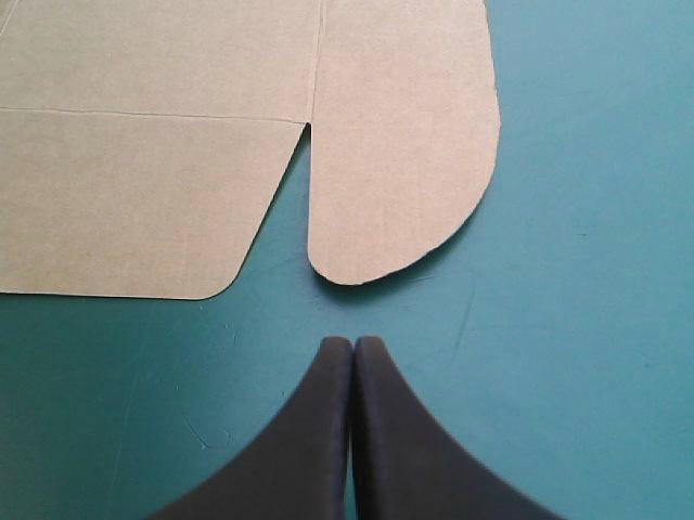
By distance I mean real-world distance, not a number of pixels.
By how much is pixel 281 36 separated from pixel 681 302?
22.7cm

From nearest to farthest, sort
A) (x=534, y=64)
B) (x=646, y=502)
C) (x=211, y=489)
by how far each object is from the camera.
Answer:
1. (x=211, y=489)
2. (x=646, y=502)
3. (x=534, y=64)

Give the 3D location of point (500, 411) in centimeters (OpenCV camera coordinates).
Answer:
(6.1, 6.9, 21.2)

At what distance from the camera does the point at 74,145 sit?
254 mm

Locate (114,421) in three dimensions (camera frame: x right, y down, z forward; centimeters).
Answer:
(-8.7, 7.0, 20.2)

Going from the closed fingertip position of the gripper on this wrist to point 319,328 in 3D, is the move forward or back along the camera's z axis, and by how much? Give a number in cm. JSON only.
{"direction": "forward", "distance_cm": 9.5}

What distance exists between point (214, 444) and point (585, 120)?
0.742 ft

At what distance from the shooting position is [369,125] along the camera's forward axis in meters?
0.26

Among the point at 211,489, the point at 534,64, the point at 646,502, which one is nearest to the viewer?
the point at 211,489

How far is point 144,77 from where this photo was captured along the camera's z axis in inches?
10.67

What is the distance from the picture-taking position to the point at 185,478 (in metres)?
0.19

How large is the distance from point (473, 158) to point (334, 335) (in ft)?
0.34

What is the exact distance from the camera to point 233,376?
20.9 centimetres

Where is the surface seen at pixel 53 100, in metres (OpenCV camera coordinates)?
(-0.143, -0.066, 0.265)

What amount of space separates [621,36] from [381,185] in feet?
0.54

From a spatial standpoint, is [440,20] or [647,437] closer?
[647,437]

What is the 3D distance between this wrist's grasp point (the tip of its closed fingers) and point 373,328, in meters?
0.10

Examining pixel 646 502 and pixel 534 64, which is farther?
pixel 534 64

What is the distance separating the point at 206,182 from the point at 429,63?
0.418ft

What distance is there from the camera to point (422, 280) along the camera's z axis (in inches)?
9.05

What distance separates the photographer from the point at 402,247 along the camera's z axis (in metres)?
0.23

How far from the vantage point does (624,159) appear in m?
0.26

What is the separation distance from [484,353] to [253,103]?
15.9cm

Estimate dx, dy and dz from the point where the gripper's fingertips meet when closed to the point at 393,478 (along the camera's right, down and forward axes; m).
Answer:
(0.005, -0.001, -0.054)

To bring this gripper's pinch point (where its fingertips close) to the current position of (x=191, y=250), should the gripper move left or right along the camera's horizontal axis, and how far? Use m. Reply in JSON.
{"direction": "left", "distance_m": 0.068}

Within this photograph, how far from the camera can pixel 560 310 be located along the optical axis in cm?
22.4

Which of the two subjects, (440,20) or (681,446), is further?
(440,20)
